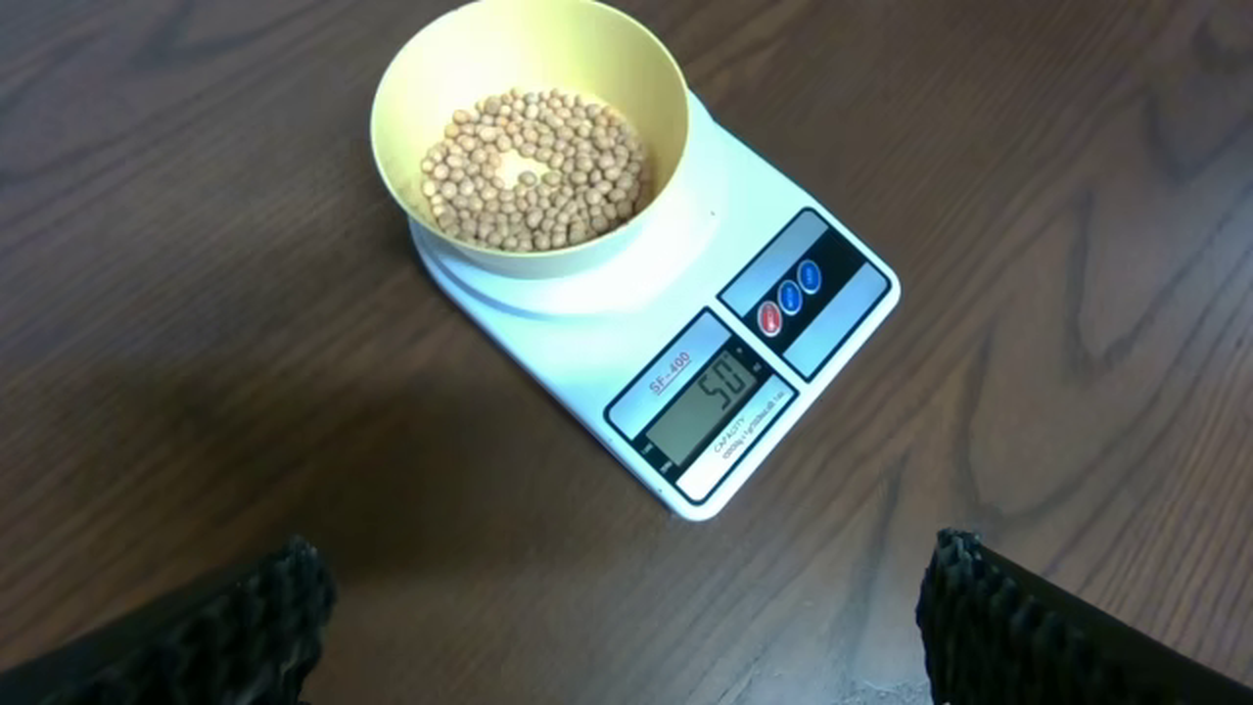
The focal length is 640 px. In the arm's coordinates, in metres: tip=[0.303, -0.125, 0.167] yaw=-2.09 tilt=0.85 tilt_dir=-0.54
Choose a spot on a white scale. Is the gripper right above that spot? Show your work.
White scale: at (694, 339)
Spot straight below the gripper: (615, 600)
Offset right in the picture ≈ 0.032 m
Offset up in the picture ≈ 0.105 m
Picture right, in the arm's axes = (cos(yaw), sin(yaw)) = (cos(-2.09), sin(-2.09)) = (-0.496, -0.868)
Picture up, in the arm's axes = (-sin(yaw), cos(yaw)) = (0.868, -0.496)
Move = offset right × picture right + offset up × picture up = 0.032 × (-0.496, -0.868) + 0.105 × (0.868, -0.496) = (0.075, -0.080) m
Target = tip + move = (0.303, -0.125) + (0.075, -0.080) = (0.378, -0.205) m
Length of the move = √(0.075² + (-0.080)²) = 0.110 m
Lined up (within 0.02 m)? 0.110 ≥ 0.02, so no
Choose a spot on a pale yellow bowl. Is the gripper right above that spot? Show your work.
Pale yellow bowl: at (568, 46)
Spot straight below the gripper: (615, 600)
Offset right in the picture ≈ -0.025 m
Offset up in the picture ≈ 0.225 m
Picture right, in the arm's axes = (cos(yaw), sin(yaw)) = (cos(-2.09), sin(-2.09)) = (-0.496, -0.868)
Picture up, in the arm's axes = (-sin(yaw), cos(yaw)) = (0.868, -0.496)
Move = offset right × picture right + offset up × picture up = -0.025 × (-0.496, -0.868) + 0.225 × (0.868, -0.496) = (0.208, -0.090) m
Target = tip + move = (0.303, -0.125) + (0.208, -0.090) = (0.511, -0.215) m
Length of the move = √(0.208² + (-0.090)²) = 0.227 m
Lined up (within 0.02 m)? 0.227 ≥ 0.02, so no
